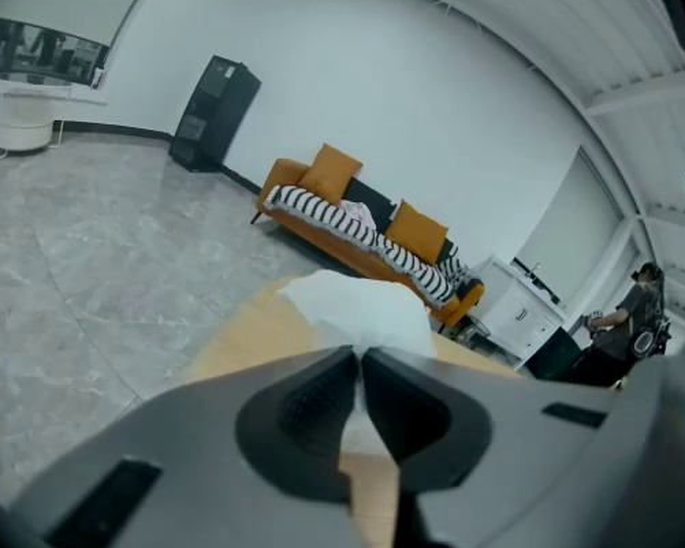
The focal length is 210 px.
Q: what's the real distance pixel (185, 186) to pixel (531, 321)
a. 12.27 meters
b. 3.15 meters
c. 1.59 meters
d. 6.21 meters
A: b. 3.15 meters
Q: what's the real distance pixel (479, 272) to pixel (205, 183)
a. 4.41 meters
b. 2.66 meters
A: b. 2.66 meters
Q: what's the real distance pixel (455, 287) to pixel (177, 159)
a. 2.66 meters
b. 4.67 meters
A: a. 2.66 meters
Q: What is the depth value of pixel (479, 272)?
a. 1.80 meters
b. 1.26 meters
A: a. 1.80 meters
